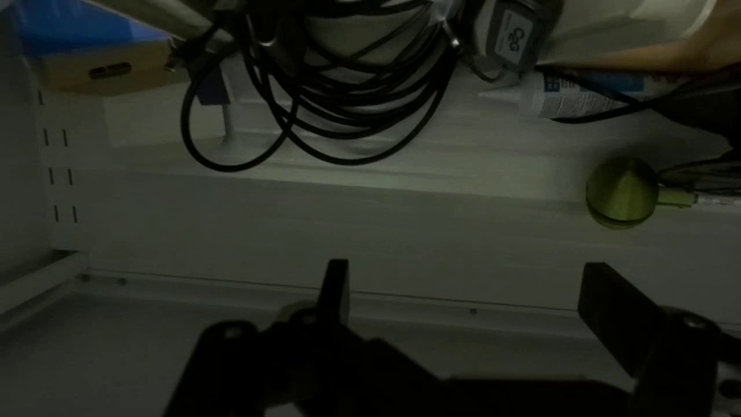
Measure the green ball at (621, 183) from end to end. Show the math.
True size ≈ 6.3 cm
Edges: (621, 156), (621, 226)
Size in the image = 226 − 156 = 70 px
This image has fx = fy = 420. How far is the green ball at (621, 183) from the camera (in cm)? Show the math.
Distance = focal length × true size / size in the image = 420 × 6.3 / 70 = 37.8 cm
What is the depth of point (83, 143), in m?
0.441
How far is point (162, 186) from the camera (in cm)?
44.6
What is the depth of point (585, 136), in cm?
39.8
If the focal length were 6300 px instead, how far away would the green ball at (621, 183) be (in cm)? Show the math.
Distance = focal length × true size / size in the image = 6300 × 6.3 / 70 = 567.0 cm
